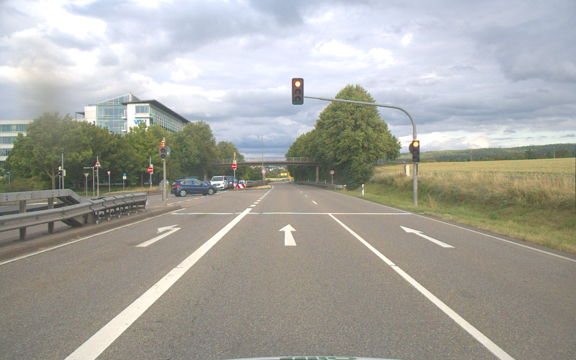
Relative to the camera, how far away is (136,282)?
7051 mm

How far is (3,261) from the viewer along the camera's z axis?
880cm

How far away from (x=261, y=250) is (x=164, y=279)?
3.00m

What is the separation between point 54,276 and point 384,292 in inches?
198

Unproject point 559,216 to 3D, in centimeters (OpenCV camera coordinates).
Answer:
(958, 135, 1742)

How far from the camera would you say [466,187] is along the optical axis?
2778cm

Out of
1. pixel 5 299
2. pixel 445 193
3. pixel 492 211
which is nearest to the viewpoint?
pixel 5 299

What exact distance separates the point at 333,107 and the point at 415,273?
57505mm

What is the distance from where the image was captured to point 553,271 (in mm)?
8055

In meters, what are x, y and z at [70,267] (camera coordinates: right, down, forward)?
(-3.80, 1.48, 8.30)

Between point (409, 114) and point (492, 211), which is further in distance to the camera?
point (409, 114)

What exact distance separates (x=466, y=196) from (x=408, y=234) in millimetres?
15197

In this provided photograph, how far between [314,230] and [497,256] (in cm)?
564

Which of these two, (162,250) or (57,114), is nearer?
(162,250)

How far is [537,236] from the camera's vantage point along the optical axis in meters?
12.5

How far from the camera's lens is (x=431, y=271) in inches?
315

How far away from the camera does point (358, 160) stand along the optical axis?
204ft

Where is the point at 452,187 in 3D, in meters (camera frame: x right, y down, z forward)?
(9.52, 0.61, 28.91)

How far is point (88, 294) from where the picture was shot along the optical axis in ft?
21.0

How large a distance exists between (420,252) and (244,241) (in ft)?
13.5

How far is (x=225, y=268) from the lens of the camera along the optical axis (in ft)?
26.4

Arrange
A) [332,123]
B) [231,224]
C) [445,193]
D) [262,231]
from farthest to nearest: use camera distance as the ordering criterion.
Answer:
[332,123] > [445,193] > [231,224] > [262,231]
